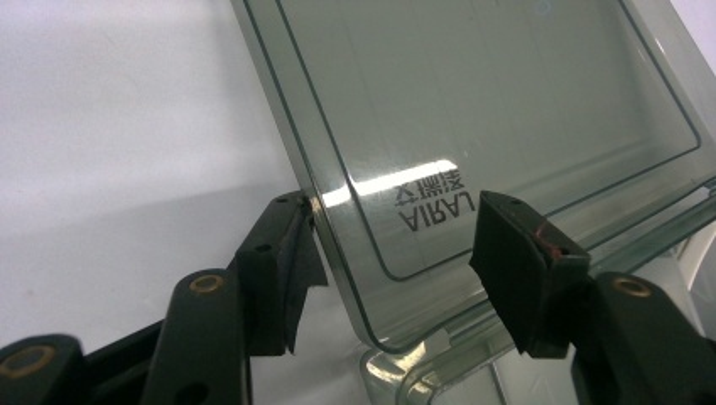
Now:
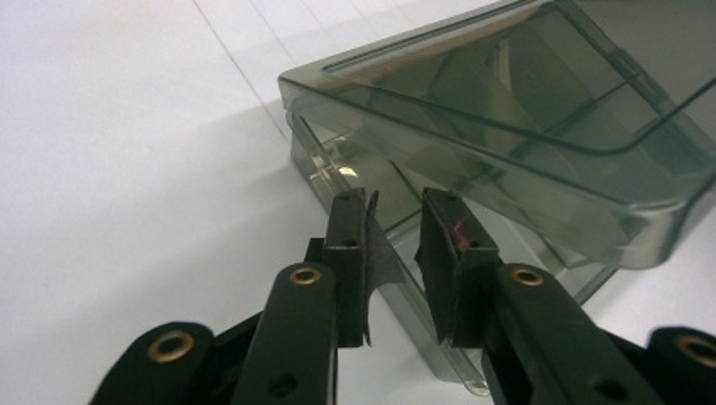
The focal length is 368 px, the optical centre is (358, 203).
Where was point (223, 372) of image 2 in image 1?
on the gripper
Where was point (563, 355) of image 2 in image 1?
on the gripper
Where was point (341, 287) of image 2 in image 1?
on the gripper
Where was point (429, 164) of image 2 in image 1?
moved
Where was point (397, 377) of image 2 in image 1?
out of view
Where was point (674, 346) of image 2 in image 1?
on the gripper
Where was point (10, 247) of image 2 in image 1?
out of view
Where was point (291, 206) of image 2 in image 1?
out of view
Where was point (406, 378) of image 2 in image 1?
out of view
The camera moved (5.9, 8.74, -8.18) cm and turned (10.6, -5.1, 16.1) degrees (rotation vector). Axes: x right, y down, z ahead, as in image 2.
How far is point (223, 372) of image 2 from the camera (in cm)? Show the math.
In image 1: it moves with the camera, so can't triangulate
Depth ≈ 6.5 cm
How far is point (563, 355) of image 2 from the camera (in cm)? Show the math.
In image 1: it moves with the camera, so can't triangulate
Depth ≈ 5.3 cm
